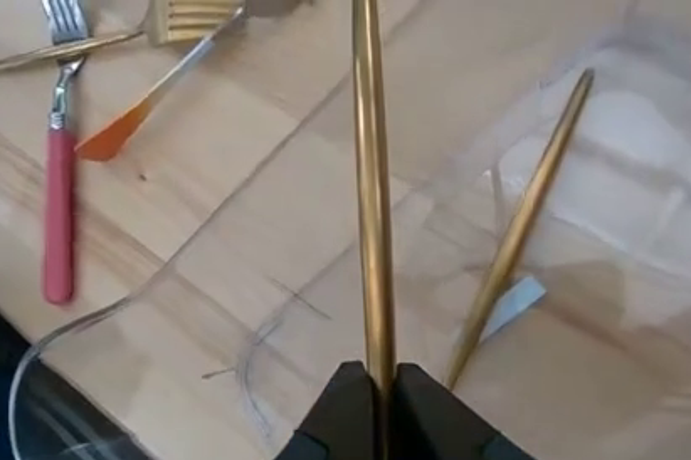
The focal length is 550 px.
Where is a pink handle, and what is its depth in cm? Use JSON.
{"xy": [58, 274], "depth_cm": 30.2}
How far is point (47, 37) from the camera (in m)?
0.314
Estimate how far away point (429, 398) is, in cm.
8.5
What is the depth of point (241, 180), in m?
0.265
